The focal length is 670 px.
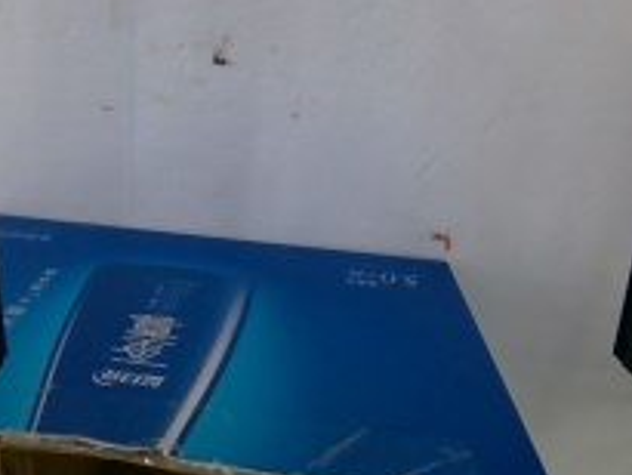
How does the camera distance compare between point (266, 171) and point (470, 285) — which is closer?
point (266, 171)

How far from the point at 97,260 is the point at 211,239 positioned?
0.06 m

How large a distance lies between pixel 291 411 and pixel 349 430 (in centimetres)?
1.8

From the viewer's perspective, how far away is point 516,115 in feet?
1.02

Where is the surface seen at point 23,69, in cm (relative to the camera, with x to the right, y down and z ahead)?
(-13.6, -7.8, 29.6)

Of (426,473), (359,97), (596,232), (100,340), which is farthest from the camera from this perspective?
(596,232)

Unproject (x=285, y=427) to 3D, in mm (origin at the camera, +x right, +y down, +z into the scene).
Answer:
(-9, 55, 194)

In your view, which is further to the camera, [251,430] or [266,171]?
[266,171]

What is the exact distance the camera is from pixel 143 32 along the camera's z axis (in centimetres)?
29.2

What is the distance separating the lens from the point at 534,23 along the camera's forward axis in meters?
0.30

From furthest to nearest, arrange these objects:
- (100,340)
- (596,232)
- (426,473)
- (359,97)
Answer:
(596,232) > (359,97) > (100,340) > (426,473)

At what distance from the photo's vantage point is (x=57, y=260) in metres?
0.28

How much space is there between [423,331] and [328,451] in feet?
0.28

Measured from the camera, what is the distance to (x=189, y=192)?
31.9 cm

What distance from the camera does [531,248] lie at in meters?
0.33

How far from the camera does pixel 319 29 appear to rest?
11.59 inches

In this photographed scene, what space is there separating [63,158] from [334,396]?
0.601 feet

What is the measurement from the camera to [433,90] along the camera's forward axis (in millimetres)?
306

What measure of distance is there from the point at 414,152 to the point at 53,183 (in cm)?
17.3

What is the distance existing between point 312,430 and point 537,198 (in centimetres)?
18.3

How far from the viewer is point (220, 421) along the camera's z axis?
19.2 cm

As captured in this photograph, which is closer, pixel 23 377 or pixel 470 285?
pixel 23 377

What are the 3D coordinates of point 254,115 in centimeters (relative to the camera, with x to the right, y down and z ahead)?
(-2.9, -5.6, 30.7)
